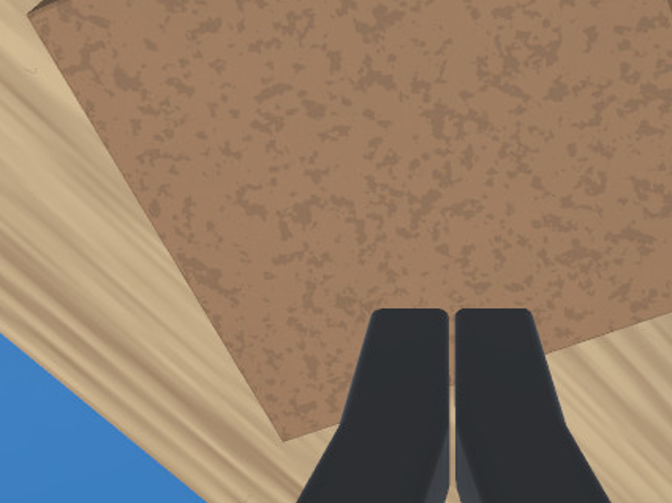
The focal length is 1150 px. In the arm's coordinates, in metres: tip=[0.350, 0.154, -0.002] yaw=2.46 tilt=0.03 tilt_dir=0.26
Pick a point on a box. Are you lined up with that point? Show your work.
Box: at (405, 95)
Where the gripper would land: (459, 71)
Offset right in the image ≈ -0.010 m
Offset up in the image ≈ -0.005 m
Image right, in the arm's axes = (cos(yaw), sin(yaw)) = (cos(2.46), sin(2.46)) = (-0.777, 0.630)
Image up, in the arm's axes = (-sin(yaw), cos(yaw)) = (-0.630, -0.777)
Move = offset right * image right + offset up * image up = -0.010 * (-0.777, 0.630) + (-0.005) * (-0.630, -0.777) = (0.011, -0.002) m
Goal = tip + move = (0.350, 0.154) + (0.011, -0.002) = (0.361, 0.152) m
Length of the move = sqrt(0.011^2 + (-0.002)^2) = 0.011 m
Lined up (within 0.02 m)? 0.011 < 0.02, so yes
